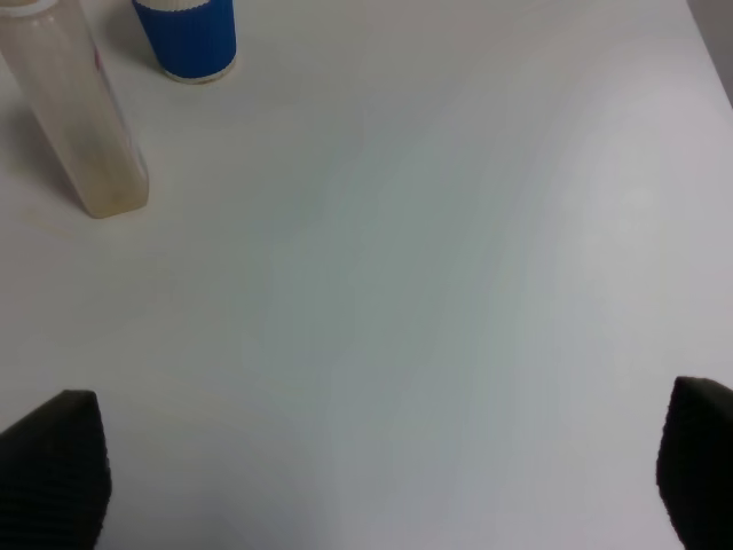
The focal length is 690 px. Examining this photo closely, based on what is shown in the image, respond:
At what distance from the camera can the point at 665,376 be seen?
0.368 meters

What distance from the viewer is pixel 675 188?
0.450 metres

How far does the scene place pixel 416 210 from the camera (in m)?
0.438

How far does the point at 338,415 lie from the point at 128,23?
375 millimetres

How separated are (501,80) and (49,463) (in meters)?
0.472

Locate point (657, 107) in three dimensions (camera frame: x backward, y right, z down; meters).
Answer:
(-0.497, 0.209, -0.123)

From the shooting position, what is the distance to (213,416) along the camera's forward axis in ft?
1.159

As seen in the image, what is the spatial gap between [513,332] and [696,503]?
273 millimetres

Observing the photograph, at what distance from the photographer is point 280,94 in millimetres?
501

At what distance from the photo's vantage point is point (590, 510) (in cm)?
32.6

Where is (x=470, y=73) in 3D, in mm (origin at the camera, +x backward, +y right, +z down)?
(-517, 79, -153)

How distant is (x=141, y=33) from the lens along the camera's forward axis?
539 mm

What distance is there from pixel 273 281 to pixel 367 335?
0.217 ft

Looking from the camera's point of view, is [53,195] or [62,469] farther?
[53,195]

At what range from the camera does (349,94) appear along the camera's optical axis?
0.502 metres

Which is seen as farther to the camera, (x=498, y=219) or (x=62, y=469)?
(x=498, y=219)

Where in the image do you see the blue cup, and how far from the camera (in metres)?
(189, 37), 0.460 metres

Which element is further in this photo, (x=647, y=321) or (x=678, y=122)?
(x=678, y=122)
